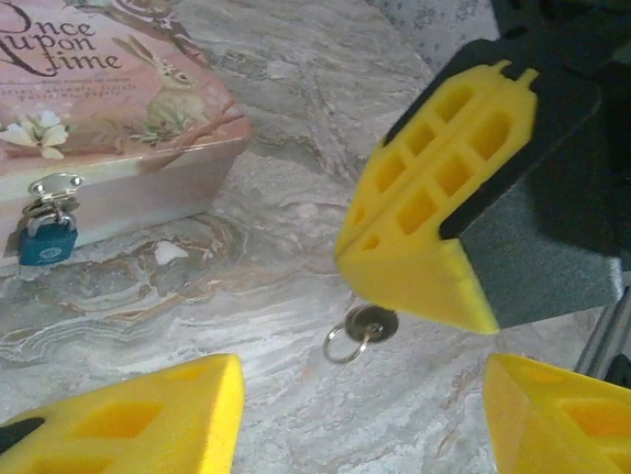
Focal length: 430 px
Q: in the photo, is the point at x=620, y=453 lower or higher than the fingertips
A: Lower
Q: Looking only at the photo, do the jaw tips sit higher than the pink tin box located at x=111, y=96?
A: No
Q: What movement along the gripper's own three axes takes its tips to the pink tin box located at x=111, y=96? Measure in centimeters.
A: Left 14.4 centimetres, up 2.8 centimetres and forward 17.9 centimetres
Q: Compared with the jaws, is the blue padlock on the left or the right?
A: Left
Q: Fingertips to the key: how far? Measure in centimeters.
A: 3.7 centimetres
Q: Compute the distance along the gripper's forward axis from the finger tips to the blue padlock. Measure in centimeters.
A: 12.7 centimetres
